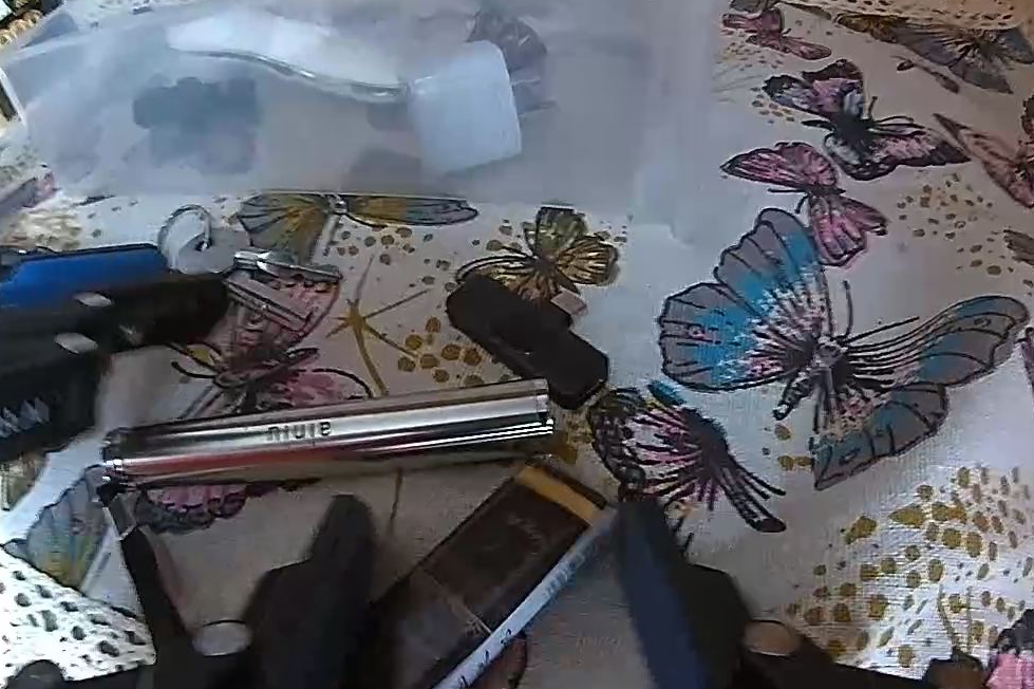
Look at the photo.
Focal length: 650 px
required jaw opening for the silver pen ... 1.5 cm
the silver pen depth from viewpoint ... 13.0 cm
